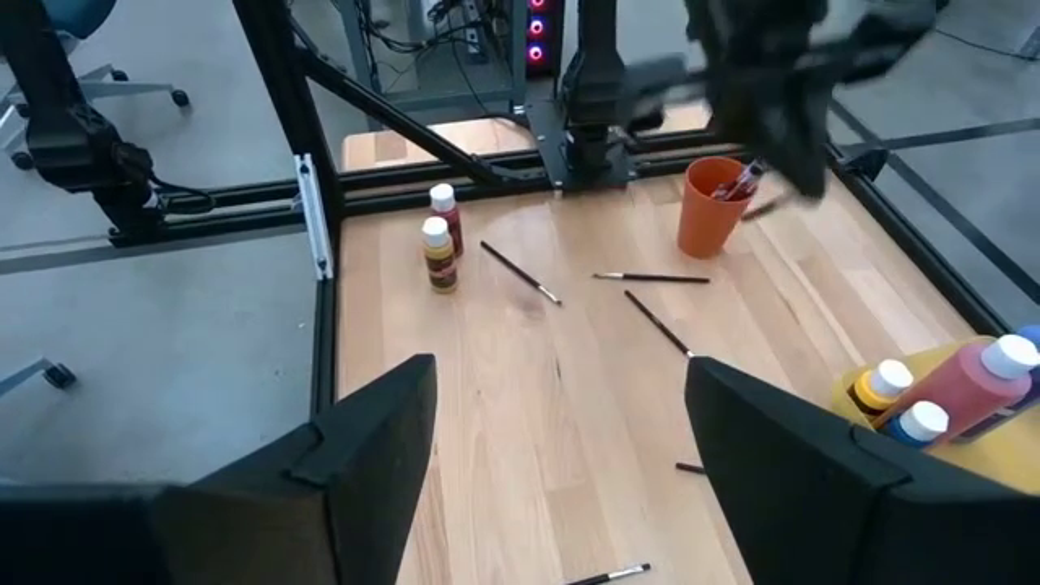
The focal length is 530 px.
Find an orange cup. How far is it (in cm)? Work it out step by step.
Pixel: (709, 218)
Edges: (708, 257), (720, 159)
Apparent size = √((720 − 708)² + (257 − 159)²) = 99 px
True size ≈ 12.0 cm
Depth = focal length × true size / apparent size = 530 × 12.0 / 99 = 64.2 cm
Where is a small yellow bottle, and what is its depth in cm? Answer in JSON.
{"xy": [442, 268], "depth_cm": 60.6}
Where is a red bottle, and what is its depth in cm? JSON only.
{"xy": [442, 194], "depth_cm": 60.4}
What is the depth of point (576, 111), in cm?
66.5
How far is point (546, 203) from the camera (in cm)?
73.8
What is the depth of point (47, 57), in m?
0.512
